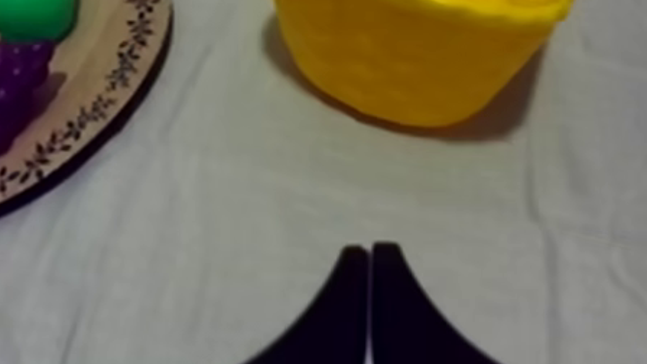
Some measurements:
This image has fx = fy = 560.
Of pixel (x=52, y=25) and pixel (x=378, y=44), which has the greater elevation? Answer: pixel (x=378, y=44)
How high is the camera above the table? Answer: 25.5cm
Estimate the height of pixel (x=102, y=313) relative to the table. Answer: 0.0cm
